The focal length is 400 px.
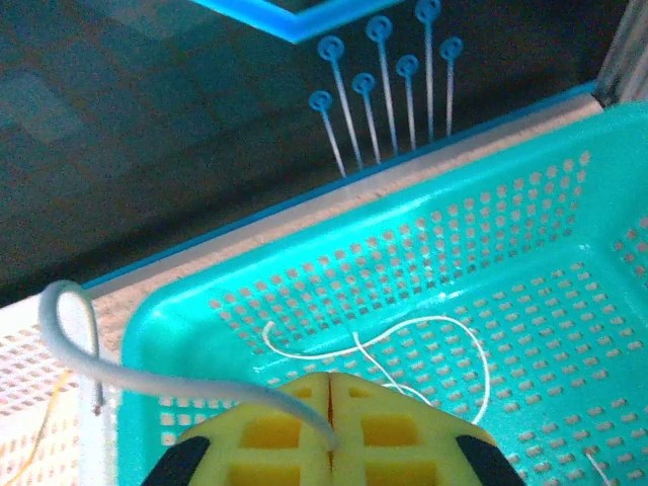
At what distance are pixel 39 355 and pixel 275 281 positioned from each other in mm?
195

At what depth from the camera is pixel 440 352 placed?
0.926 ft

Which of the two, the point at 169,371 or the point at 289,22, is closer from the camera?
the point at 169,371

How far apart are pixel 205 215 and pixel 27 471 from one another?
25.0 centimetres

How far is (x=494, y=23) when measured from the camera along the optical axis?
0.302m

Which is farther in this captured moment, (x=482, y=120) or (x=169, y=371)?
(x=482, y=120)

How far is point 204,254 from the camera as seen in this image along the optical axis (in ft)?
1.272

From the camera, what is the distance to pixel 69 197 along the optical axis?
0.323 m

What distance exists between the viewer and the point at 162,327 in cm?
23.6

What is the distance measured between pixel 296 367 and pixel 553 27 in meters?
0.342

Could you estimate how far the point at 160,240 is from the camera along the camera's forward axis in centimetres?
39.7

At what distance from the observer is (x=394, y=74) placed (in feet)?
1.035

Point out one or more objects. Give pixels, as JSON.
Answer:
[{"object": "whitish cable", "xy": [152, 380]}]

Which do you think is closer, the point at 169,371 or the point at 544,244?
the point at 169,371

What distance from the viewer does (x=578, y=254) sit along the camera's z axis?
11.42 inches

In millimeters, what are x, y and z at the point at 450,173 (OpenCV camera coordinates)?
(73, -43, 230)

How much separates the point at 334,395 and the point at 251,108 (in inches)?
10.63

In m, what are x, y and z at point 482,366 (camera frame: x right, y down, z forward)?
(0.108, 0.082, 0.272)
